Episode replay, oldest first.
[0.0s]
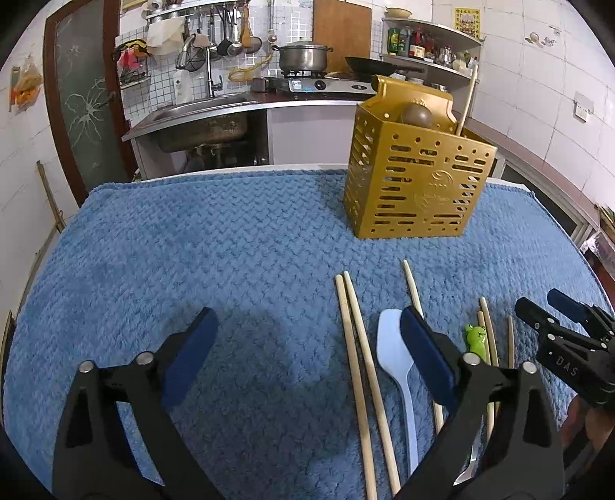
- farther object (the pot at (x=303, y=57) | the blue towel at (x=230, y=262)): the pot
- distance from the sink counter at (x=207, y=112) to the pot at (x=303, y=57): 54cm
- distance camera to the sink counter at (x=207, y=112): 75cm
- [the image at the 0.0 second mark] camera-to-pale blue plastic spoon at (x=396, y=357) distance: 15cm
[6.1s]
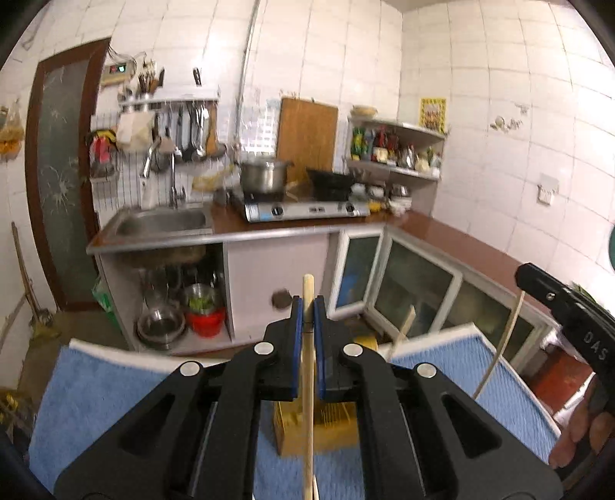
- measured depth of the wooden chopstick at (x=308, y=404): 11cm
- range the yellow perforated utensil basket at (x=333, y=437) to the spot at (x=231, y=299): 99cm
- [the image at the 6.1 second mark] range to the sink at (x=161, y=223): 96cm
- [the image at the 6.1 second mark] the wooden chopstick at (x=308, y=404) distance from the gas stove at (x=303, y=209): 105cm
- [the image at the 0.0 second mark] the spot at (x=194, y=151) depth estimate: 132cm
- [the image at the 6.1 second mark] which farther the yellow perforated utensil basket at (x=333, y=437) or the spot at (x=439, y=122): the spot at (x=439, y=122)
